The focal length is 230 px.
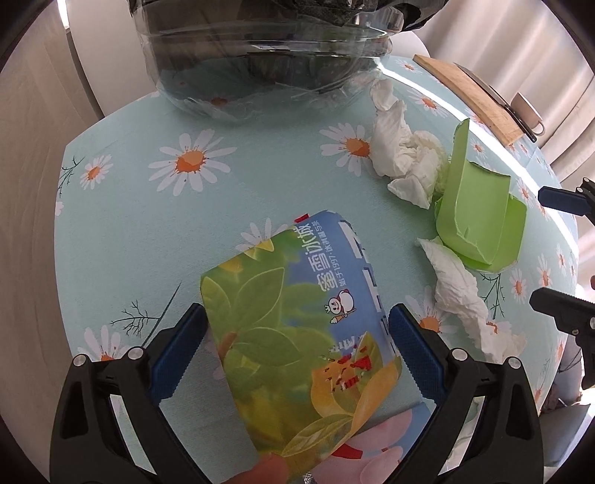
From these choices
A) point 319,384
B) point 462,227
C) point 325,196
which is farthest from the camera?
point 325,196

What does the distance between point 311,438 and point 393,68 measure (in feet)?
1.415

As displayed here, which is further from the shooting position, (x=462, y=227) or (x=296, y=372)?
(x=462, y=227)

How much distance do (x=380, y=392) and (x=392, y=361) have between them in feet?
0.054

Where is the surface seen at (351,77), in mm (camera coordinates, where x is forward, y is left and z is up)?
(146, -43, 131)

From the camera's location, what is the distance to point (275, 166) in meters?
0.154

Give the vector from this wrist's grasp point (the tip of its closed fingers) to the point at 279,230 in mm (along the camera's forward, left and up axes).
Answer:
(6, 11, 42)

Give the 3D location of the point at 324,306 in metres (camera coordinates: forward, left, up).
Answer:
(0.088, -0.011, -0.026)

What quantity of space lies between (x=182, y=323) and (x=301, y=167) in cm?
12.4

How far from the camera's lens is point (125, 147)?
14.9 cm

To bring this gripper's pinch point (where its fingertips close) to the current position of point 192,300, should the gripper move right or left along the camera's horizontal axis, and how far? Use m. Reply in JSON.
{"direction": "left", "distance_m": 0.058}

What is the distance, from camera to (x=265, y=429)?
0.066 metres

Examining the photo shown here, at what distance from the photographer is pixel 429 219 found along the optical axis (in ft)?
0.509

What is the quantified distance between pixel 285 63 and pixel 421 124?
17.5 centimetres

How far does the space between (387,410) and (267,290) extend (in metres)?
0.106

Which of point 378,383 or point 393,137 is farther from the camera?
point 393,137

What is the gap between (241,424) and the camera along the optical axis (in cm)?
9.2

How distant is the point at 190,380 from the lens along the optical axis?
0.321 ft

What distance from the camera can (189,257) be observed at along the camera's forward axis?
0.405ft

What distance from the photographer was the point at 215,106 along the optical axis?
0.481ft

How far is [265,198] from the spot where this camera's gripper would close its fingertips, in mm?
66

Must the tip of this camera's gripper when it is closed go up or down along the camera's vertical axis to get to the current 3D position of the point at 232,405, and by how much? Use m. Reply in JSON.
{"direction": "down", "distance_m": 0.053}

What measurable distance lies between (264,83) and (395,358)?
0.185 metres

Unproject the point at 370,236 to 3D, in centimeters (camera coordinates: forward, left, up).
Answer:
(14.3, -4.7, 0.3)

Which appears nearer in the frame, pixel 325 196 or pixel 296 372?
pixel 296 372

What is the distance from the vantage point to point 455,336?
0.404 ft

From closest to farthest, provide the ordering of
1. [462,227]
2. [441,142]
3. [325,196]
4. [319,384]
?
[319,384]
[462,227]
[325,196]
[441,142]
